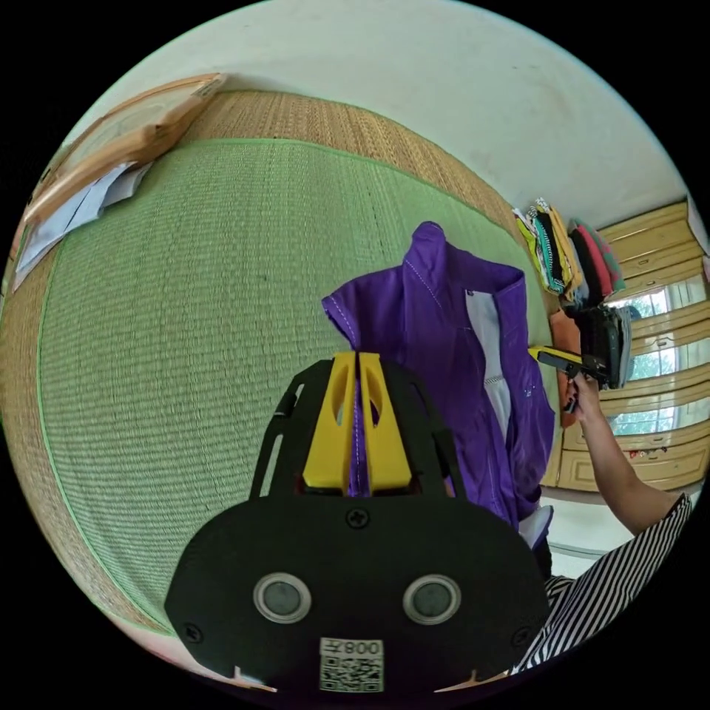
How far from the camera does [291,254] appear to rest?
0.19 metres

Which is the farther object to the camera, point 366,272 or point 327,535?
point 366,272

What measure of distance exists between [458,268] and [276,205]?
0.915ft

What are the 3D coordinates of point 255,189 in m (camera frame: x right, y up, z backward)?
(-0.117, 0.200, -0.174)

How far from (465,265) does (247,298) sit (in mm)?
331

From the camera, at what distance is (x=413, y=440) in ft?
0.25

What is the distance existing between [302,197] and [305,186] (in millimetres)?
25

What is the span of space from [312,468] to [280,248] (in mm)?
203

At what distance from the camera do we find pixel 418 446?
0.241 feet

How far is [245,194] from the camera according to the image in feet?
0.55

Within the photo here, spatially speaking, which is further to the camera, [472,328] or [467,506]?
[472,328]

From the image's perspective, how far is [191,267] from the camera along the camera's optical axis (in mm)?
145

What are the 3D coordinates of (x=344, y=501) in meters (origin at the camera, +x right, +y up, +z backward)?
(-0.004, -0.039, -0.051)

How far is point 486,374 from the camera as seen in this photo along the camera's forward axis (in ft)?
1.00

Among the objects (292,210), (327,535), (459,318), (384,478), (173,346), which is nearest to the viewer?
(327,535)

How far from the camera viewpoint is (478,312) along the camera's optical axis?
31.1 centimetres

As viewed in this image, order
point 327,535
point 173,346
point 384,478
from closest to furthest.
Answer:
point 327,535 < point 384,478 < point 173,346

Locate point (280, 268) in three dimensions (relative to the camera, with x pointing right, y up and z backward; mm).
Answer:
(-75, 93, -184)

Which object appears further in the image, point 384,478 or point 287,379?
point 287,379

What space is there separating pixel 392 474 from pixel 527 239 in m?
1.08

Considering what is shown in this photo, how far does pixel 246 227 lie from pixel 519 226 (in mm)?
1036

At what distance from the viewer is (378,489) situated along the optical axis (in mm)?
63

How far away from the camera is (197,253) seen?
0.15 m
